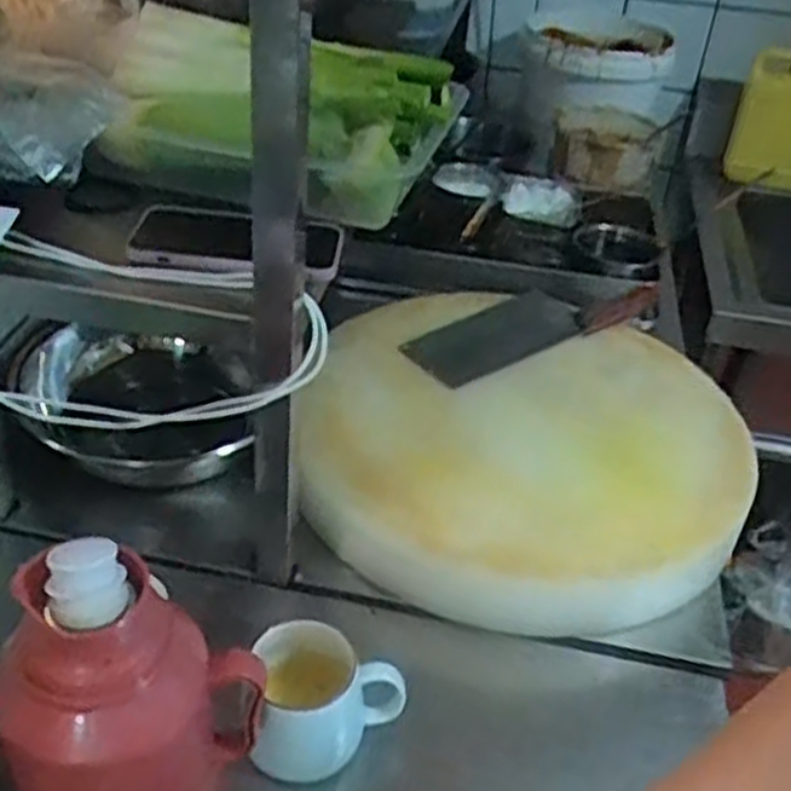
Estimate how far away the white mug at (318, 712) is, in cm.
67.0
